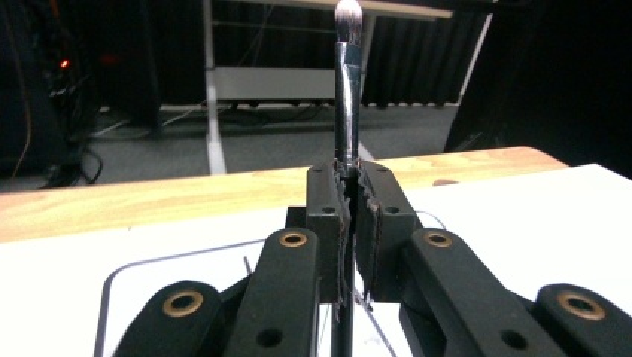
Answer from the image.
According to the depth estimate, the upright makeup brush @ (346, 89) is 110 mm from the camera.
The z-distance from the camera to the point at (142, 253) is 234 mm.
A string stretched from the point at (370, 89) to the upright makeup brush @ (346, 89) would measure 2169 mm.
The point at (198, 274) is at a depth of 225 mm.
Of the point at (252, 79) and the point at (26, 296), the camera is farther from the point at (252, 79).
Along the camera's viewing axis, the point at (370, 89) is 2172 mm out.
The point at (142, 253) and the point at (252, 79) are 1368 mm apart.
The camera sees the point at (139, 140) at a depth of 1567 mm.
